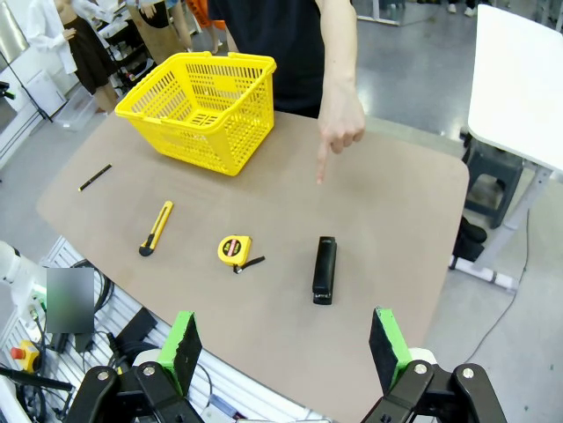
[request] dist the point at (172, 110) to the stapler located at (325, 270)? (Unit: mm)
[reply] about 628mm
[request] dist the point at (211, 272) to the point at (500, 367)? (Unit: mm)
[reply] about 1369mm
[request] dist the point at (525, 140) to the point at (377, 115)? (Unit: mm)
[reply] about 1501mm
